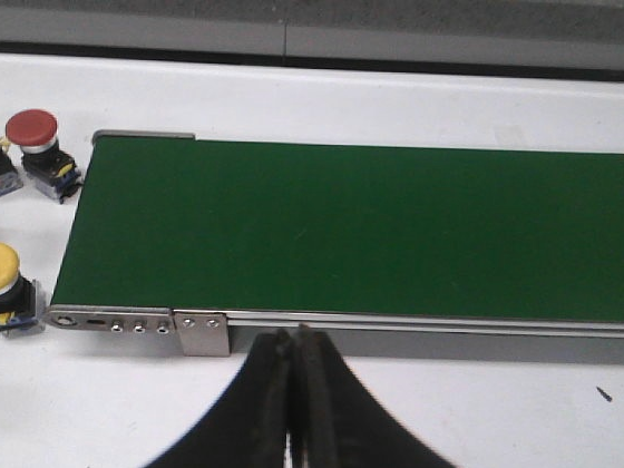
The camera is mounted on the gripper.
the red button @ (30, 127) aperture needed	3.6 cm
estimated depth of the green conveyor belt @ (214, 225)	38.3 cm
